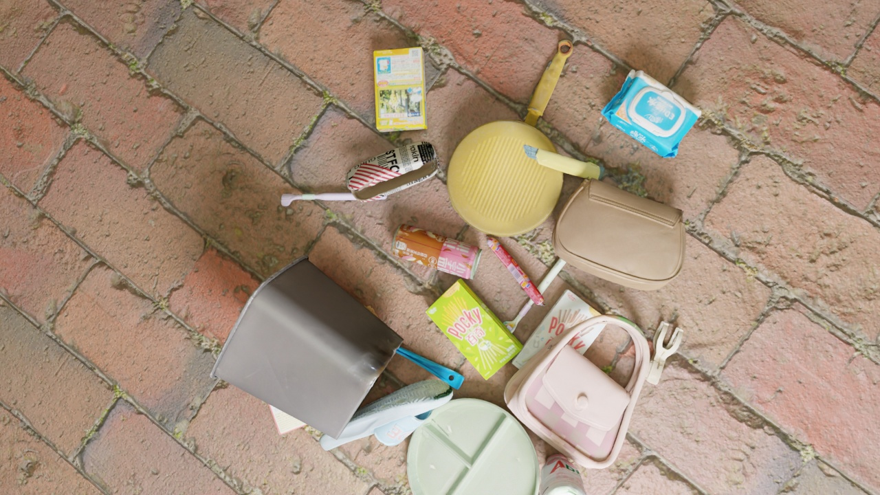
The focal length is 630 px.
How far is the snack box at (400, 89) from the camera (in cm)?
110.1
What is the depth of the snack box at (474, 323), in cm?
106.1
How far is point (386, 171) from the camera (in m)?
1.055
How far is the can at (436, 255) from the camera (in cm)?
106.9
